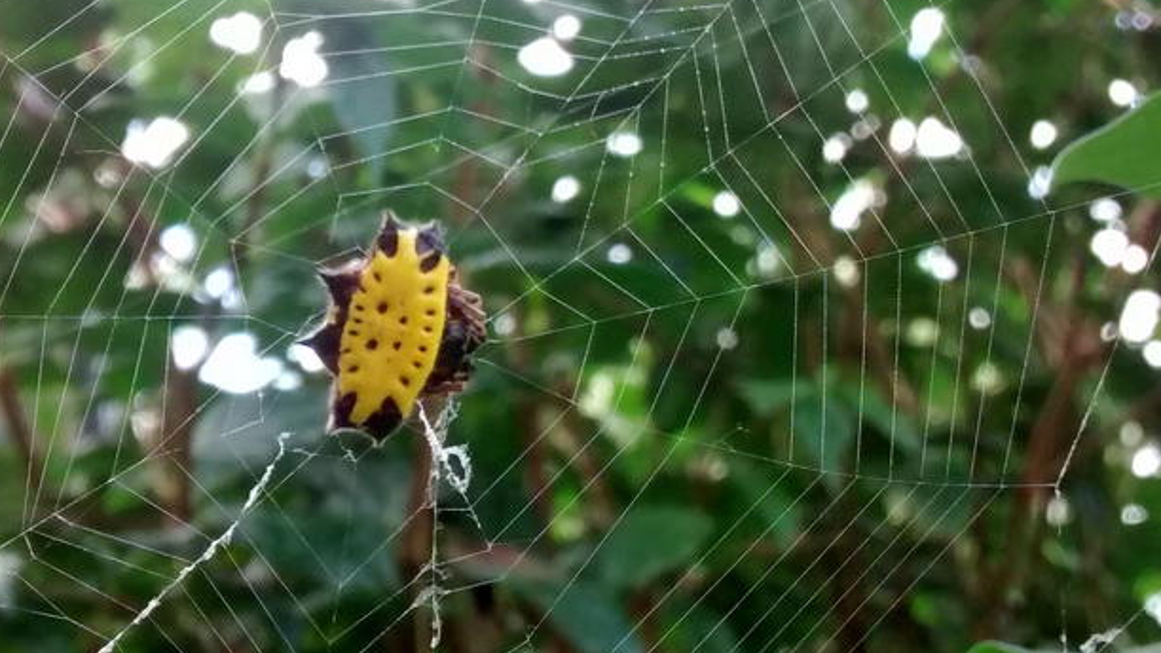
the spider span: 0.011 m.
depth of the spider: 0.076 m.
